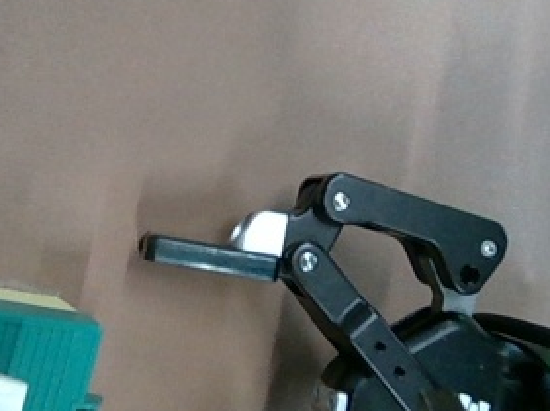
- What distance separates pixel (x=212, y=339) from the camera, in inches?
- 9.7 in.
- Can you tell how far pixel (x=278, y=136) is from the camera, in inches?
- 9.9 in.
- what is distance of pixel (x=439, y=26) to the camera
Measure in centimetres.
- 29.4 cm.
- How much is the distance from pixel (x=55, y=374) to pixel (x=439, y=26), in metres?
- 0.196 m.
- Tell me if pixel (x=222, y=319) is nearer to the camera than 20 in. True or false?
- True.
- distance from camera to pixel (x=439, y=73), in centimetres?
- 29.7 cm.
